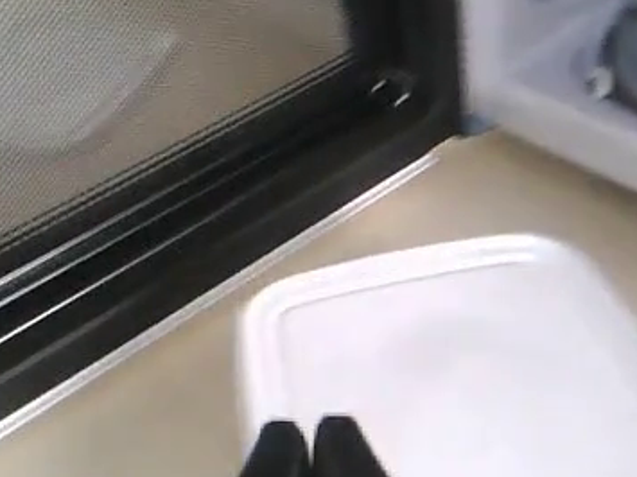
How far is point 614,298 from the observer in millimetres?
380

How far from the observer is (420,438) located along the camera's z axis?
338mm

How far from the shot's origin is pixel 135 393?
0.37 meters

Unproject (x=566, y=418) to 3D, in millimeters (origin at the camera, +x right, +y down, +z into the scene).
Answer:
(94, 69, 339)

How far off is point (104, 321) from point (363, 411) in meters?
0.11

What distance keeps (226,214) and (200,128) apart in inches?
1.52

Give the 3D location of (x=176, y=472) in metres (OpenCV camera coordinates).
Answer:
(-0.054, 0.090, 0.339)

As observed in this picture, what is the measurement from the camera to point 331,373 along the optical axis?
0.36 meters

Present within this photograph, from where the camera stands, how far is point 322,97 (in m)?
0.40

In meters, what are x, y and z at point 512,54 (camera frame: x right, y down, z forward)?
(0.096, -0.091, 0.439)

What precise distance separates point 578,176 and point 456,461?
18.6 cm

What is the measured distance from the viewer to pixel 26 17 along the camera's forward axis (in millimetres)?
305

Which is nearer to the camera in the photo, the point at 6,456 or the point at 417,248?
the point at 6,456

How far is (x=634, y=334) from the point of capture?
0.36 meters

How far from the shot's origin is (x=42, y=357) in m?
0.35

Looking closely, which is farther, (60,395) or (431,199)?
(431,199)

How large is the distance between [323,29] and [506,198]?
0.418ft

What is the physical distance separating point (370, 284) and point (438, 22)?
0.13 meters

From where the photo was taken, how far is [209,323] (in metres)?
0.40

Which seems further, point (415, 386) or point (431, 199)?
point (431, 199)

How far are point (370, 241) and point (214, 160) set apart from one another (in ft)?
0.30
